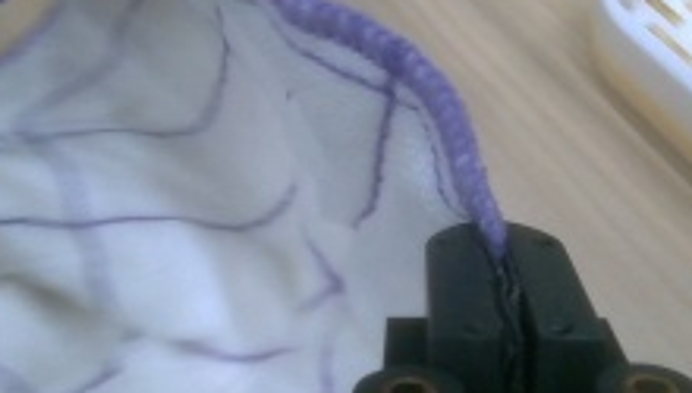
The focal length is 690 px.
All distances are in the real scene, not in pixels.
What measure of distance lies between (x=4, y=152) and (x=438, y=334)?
0.20 meters

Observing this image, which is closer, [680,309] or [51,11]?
[680,309]

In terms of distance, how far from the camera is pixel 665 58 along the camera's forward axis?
0.20m

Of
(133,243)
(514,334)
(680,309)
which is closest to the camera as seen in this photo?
(514,334)

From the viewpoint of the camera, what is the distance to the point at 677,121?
19.9 cm

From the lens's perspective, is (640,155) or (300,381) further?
(640,155)

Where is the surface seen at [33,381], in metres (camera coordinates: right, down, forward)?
(-0.085, 0.051, 0.196)

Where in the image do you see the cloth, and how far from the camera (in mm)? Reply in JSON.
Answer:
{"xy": [121, 234], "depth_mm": 211}

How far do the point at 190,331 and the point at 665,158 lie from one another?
15.3 centimetres

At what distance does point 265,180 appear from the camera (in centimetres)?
20.8

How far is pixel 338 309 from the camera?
0.628 ft

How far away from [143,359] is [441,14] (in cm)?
15.4

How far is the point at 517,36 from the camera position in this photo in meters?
0.24

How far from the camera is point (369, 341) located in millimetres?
183

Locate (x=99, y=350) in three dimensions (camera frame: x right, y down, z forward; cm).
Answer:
(-6.9, 4.4, 19.9)

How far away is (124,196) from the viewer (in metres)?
0.22

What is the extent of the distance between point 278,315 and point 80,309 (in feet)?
0.19

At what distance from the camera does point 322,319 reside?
193 mm
